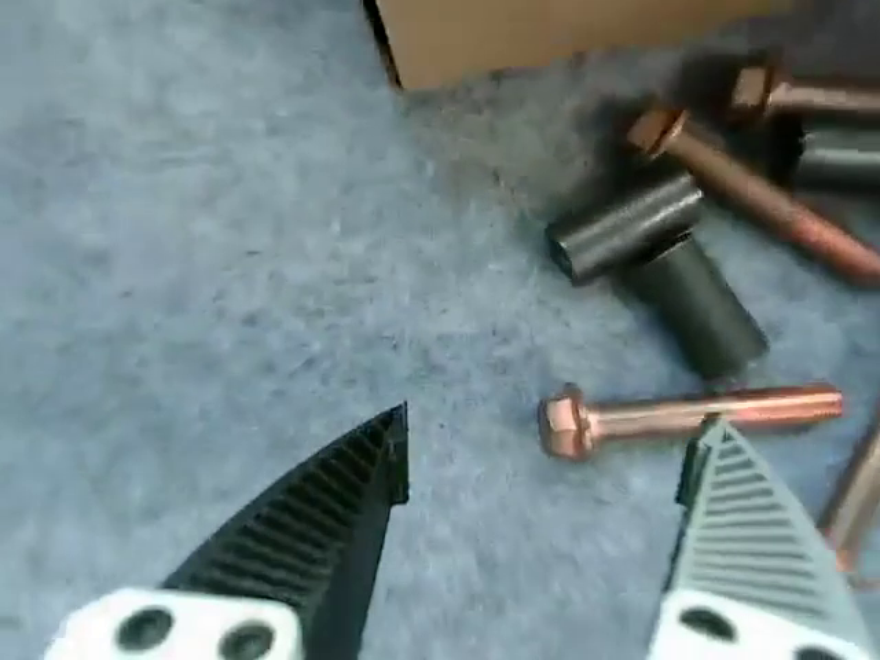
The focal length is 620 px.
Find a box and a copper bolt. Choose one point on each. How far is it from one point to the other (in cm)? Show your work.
Box: at (435, 41), depth ≈ 12.8 cm
Copper bolt: at (575, 426), depth ≈ 14.7 cm
Difference in the image plane ≈ 8.8 cm
Depth difference = 14.7 - 12.8 = 1.9 cm
Straight-line distance = sqrt(difference in the image plane^2 + depth difference^2) = sqrt(8.8^2 + 1.9^2) = 9.0 cm
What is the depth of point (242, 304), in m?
0.164
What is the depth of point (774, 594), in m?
0.079
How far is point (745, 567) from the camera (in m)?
0.084
